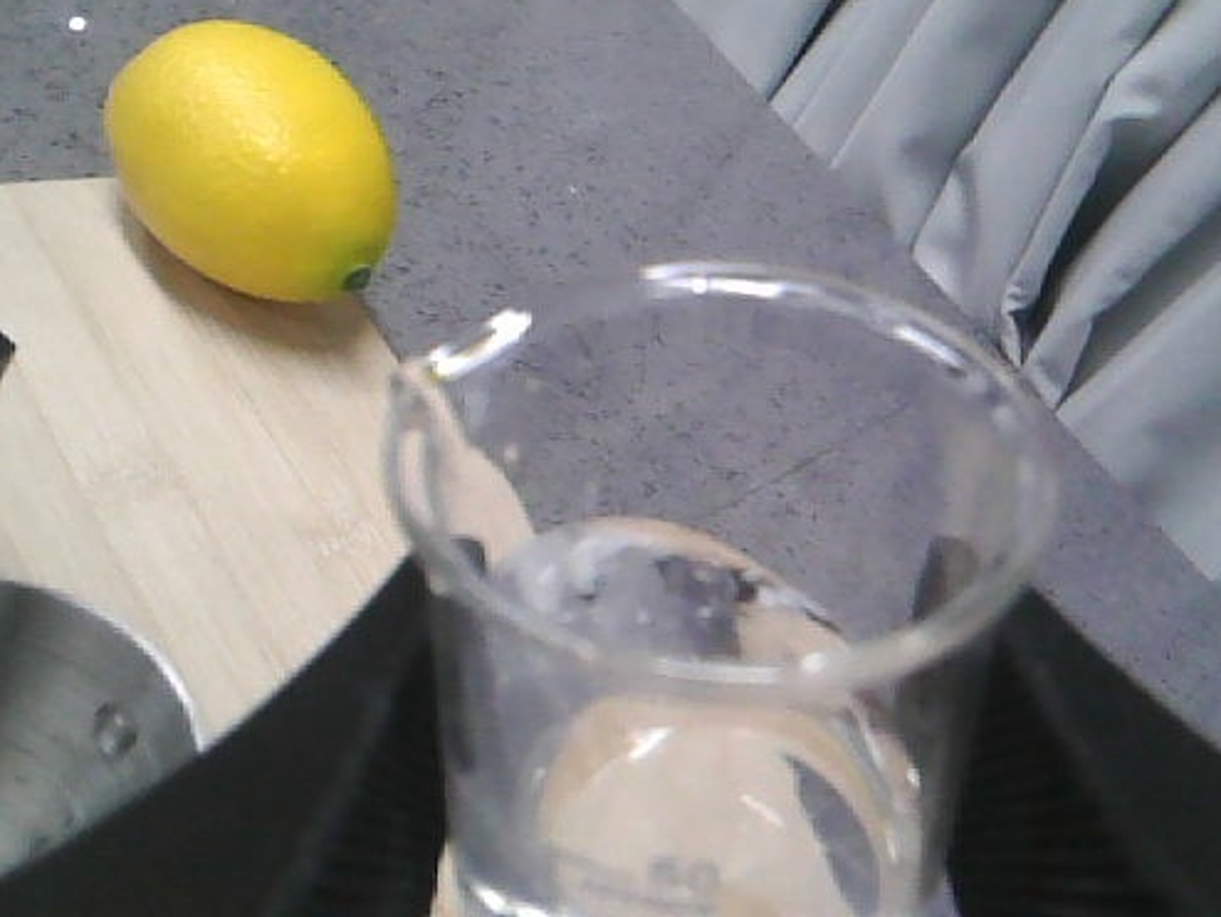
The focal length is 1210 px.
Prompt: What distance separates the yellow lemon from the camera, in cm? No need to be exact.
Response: Its depth is about 30 cm.

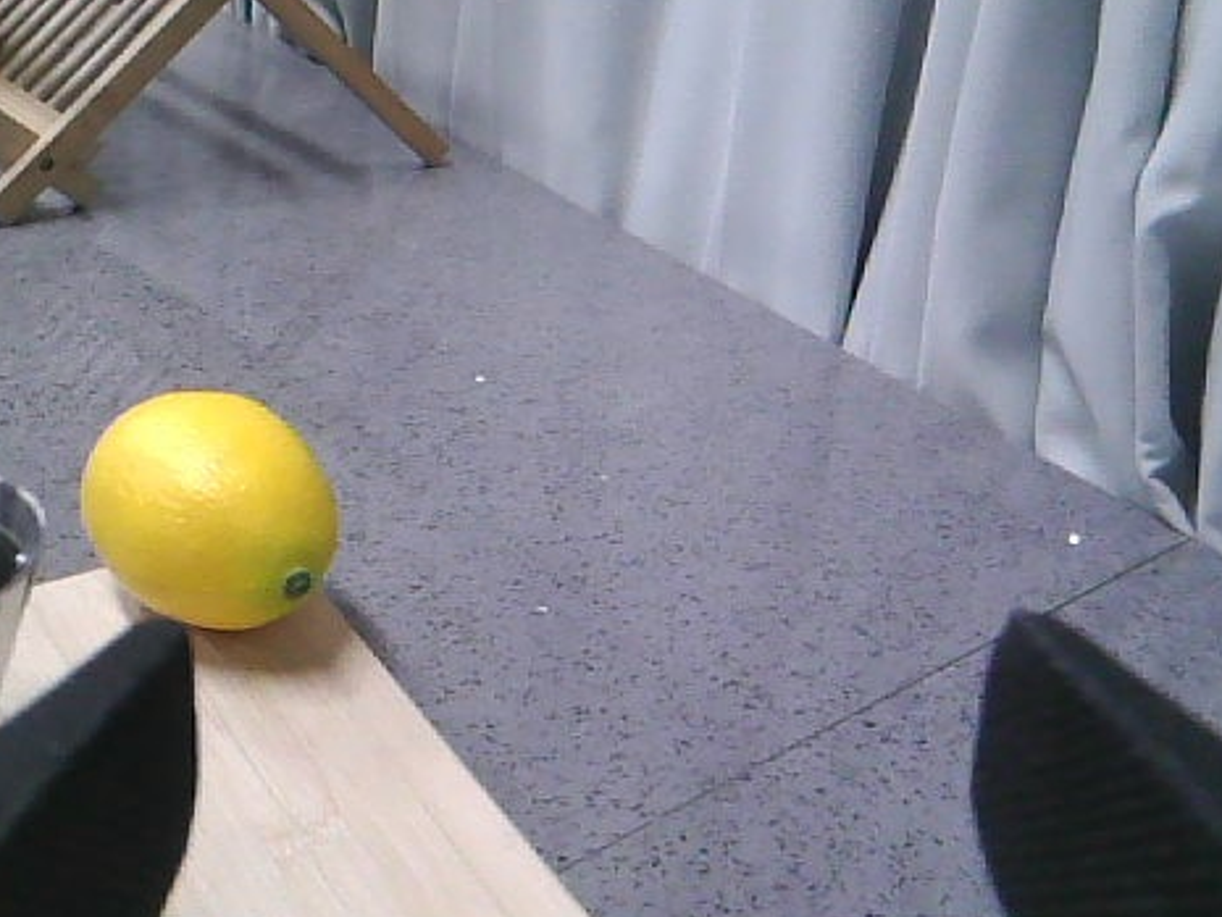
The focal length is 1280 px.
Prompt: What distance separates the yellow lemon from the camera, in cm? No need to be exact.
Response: Its depth is about 36 cm.

